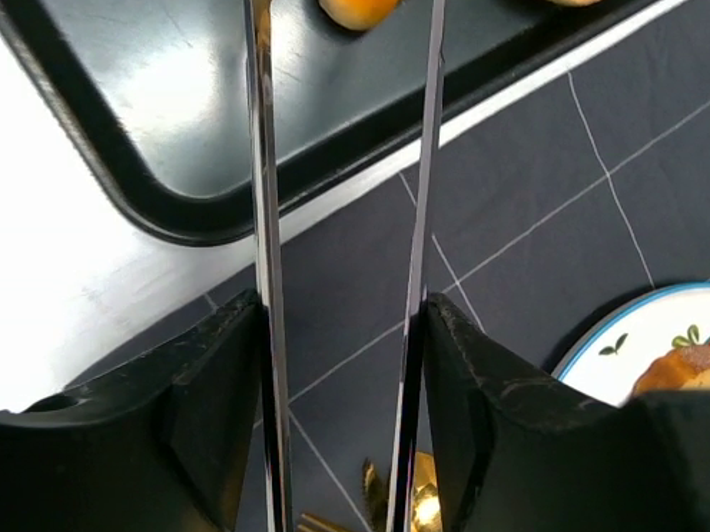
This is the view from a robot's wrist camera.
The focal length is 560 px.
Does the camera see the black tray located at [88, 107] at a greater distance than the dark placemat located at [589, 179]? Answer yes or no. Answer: no
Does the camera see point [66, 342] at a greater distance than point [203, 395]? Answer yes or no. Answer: yes
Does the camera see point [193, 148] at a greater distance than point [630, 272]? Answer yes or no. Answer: no
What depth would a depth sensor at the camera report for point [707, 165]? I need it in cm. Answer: about 29.6 cm
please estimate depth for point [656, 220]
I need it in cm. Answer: about 29.3 cm
